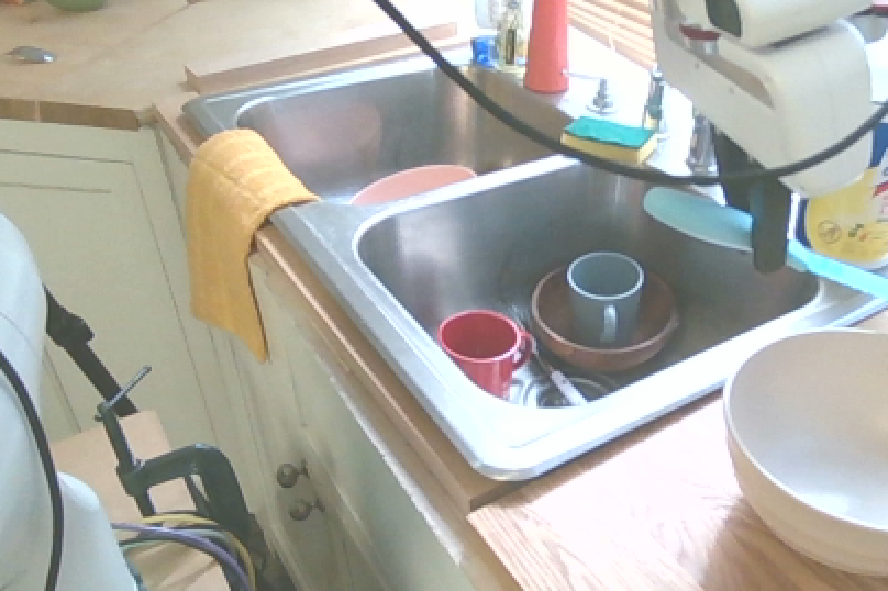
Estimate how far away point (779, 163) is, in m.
0.44
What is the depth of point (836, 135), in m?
0.40
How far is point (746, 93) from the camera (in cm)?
44.8
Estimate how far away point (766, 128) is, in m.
0.44
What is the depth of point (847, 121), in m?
0.40
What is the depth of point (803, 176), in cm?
41.3
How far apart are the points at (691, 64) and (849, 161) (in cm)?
14.0
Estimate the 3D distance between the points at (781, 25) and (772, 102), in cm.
5.1
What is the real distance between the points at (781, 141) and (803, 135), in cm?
2.7
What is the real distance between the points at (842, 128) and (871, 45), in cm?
3.8
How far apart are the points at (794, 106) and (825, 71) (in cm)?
2.0
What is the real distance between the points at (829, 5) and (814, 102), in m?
0.04
